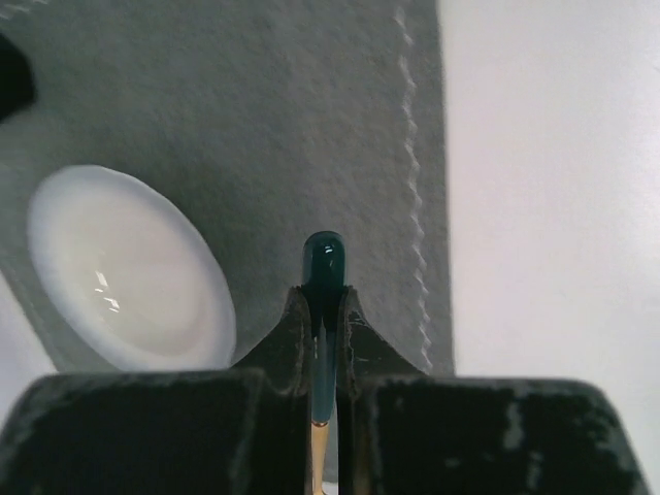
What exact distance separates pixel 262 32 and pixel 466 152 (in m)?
0.146

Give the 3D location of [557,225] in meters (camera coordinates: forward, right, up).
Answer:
(0.238, 0.134, 0.014)

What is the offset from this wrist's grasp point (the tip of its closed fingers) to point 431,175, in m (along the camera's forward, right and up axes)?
(0.100, 0.064, 0.063)

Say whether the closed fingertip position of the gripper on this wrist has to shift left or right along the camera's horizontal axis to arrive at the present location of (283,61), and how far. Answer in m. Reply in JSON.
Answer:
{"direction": "left", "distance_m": 0.029}

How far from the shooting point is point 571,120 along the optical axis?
0.213 m

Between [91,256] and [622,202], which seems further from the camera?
[91,256]

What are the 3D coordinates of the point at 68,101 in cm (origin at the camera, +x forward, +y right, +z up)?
(32.2, -21.5, 11.9)

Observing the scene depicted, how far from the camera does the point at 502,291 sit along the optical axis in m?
0.267

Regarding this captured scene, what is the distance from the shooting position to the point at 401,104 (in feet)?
0.780

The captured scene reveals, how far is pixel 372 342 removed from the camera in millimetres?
93

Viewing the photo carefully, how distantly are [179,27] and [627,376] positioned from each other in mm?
375

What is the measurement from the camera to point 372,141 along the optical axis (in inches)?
9.96

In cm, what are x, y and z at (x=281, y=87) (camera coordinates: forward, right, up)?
(25.8, -3.3, 10.4)

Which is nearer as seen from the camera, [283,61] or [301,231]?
[283,61]

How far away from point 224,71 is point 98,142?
141 mm

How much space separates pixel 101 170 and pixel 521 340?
0.324 meters

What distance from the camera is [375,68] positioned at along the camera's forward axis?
234 millimetres

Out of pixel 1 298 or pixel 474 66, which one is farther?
pixel 1 298

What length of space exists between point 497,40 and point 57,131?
1.144 feet

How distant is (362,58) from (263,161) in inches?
3.83

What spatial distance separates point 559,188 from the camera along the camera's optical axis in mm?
229

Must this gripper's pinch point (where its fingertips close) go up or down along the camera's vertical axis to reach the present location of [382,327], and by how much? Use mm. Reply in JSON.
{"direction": "down", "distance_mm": 43}

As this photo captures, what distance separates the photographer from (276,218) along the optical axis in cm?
30.1

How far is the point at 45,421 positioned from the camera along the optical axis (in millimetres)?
32

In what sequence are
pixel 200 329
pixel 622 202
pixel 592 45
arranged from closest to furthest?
pixel 592 45 < pixel 622 202 < pixel 200 329

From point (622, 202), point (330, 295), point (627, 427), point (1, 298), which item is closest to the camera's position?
point (627, 427)

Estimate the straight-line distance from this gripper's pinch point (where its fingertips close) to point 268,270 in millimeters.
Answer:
183
